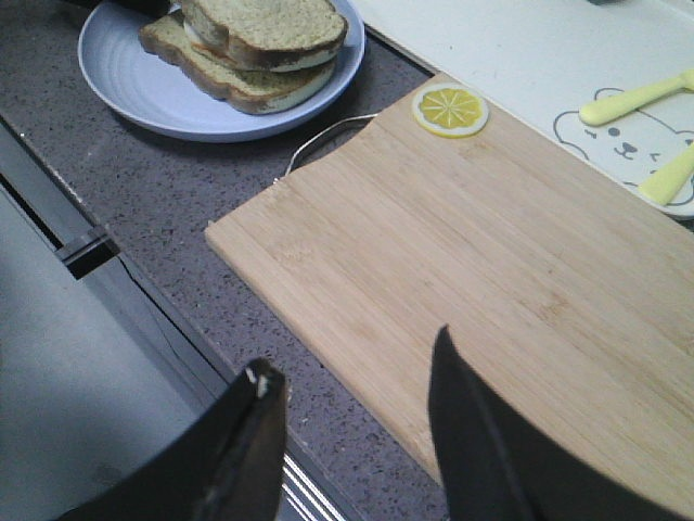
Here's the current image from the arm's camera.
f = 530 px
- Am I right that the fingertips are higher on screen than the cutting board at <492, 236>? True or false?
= False
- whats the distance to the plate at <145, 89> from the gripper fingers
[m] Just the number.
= 0.386
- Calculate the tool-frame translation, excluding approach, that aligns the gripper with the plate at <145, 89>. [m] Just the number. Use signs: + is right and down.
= -0.164, -0.039
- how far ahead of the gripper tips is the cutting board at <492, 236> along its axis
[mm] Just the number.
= 235
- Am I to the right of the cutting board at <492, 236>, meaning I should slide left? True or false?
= False
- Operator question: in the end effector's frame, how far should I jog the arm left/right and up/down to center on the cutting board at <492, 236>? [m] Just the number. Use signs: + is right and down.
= 0.093, 0.045
